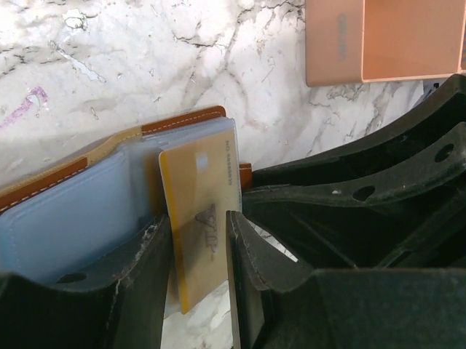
Question: Is the gold VIP card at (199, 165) beyond where the jaws end up after a 1.9 inches advance along their pointing direction? Yes or no?
Answer: No

